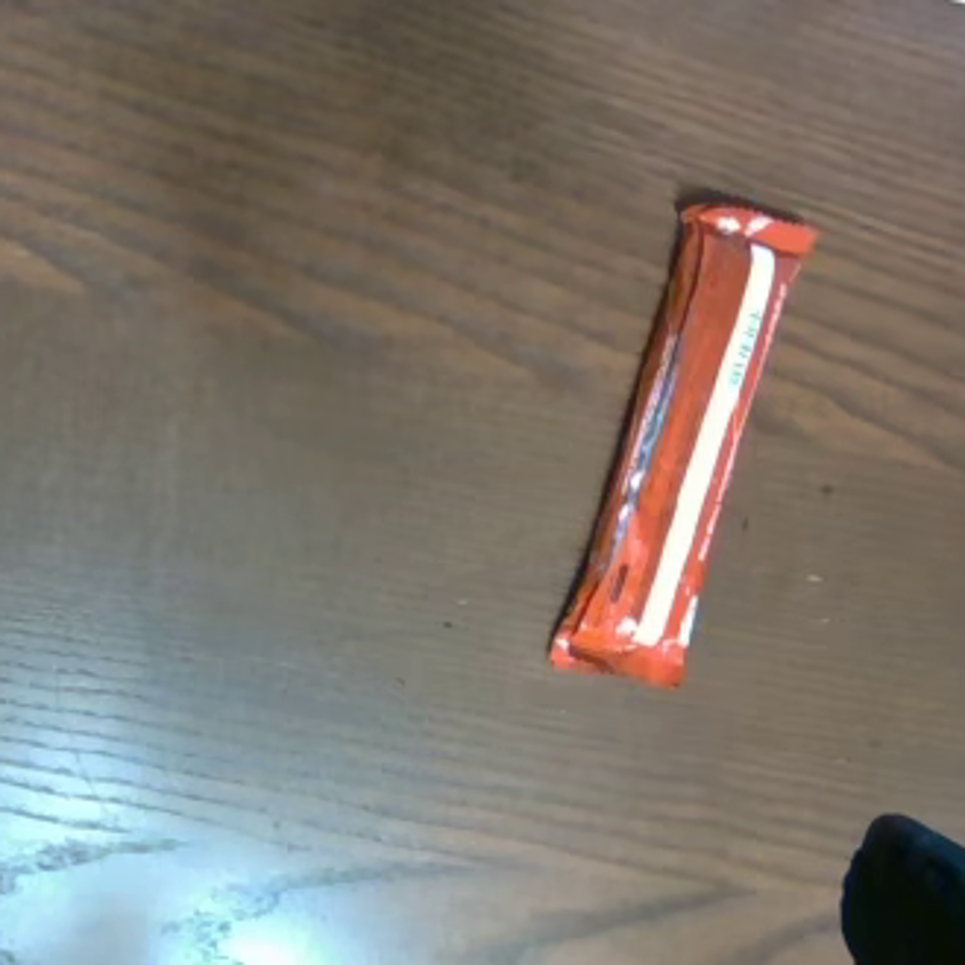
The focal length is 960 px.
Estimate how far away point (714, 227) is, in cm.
34.8
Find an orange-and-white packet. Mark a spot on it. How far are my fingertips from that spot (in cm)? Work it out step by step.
Where the fingertips would meet: at (376, 867), depth: about 9.5 cm
Orange-and-white packet: at (626, 629), depth: about 34.9 cm
Forward = object depth - fingertip depth = 34.9 - 9.5 = 25.4 cm
Right of the fingertips: about 8.9 cm
Down from the fingertips: about 0.2 cm
Distance = sqrt(forward^2 + right^2 + down^2) = sqrt(25.4^2 + 8.9^2 + 0.2^2) = 26.9 cm
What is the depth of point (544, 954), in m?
0.367
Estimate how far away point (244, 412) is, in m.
0.333
